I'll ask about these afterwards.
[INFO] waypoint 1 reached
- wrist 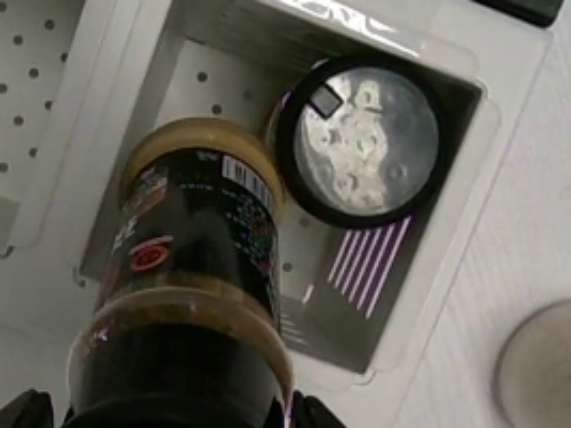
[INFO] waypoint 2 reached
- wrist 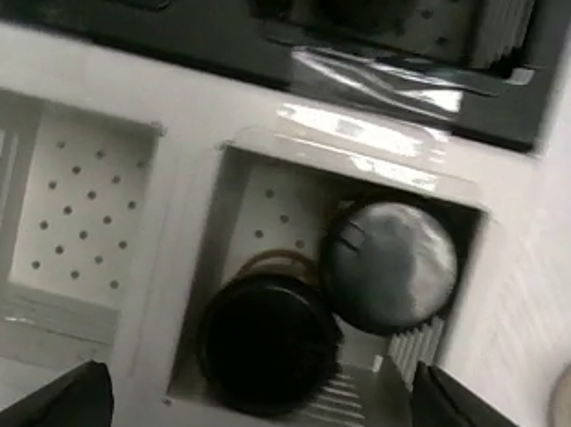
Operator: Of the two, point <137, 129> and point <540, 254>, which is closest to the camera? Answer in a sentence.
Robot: Comparing point <137, 129> with point <540, 254>, the nearer to the camera is point <137, 129>.
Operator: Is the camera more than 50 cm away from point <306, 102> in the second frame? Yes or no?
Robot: no
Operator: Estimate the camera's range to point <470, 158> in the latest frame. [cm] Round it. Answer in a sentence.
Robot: Along the camera's viewing axis, point <470, 158> in the latest frame is 20 cm out.
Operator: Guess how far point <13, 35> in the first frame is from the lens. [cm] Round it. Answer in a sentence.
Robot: In camera coordinates, point <13, 35> in the first frame has a depth of 29 cm.
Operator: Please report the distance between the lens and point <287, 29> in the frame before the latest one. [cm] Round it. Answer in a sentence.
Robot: Looking through the camera, point <287, 29> in the frame before the latest one is about 21 cm away.
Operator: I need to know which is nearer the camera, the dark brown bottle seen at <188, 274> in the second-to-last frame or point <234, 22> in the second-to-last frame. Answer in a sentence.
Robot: Between the dark brown bottle seen at <188, 274> in the second-to-last frame and point <234, 22> in the second-to-last frame, the one closer to the camera is the dark brown bottle seen at <188, 274> in the second-to-last frame.
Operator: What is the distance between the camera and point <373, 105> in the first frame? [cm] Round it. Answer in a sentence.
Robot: The camera depth at point <373, 105> in the first frame is 20 cm.
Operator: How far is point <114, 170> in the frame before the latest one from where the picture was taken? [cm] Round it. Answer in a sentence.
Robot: The estimated depth of point <114, 170> in the frame before the latest one from the camera is 20 cm.
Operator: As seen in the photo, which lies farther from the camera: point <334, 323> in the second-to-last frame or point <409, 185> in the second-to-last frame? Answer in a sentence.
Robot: Between point <334, 323> in the second-to-last frame and point <409, 185> in the second-to-last frame, the more distant from the lens is point <334, 323> in the second-to-last frame.
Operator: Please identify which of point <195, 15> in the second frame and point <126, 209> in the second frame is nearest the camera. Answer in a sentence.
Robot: Out of point <195, 15> in the second frame and point <126, 209> in the second frame, closest to the camera is point <195, 15> in the second frame.
